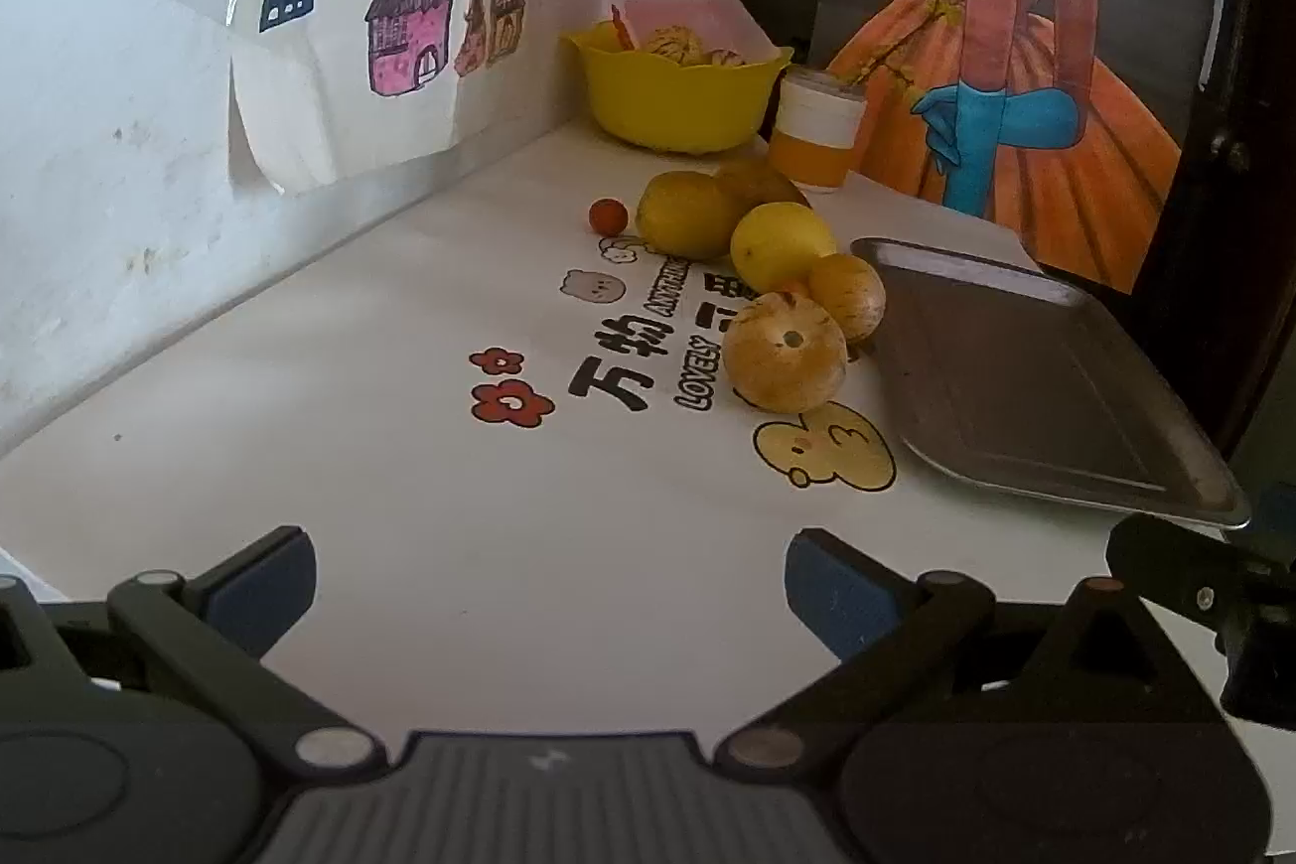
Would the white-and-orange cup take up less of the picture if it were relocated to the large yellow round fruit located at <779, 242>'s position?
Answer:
no
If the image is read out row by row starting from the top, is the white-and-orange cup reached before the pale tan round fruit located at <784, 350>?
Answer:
yes
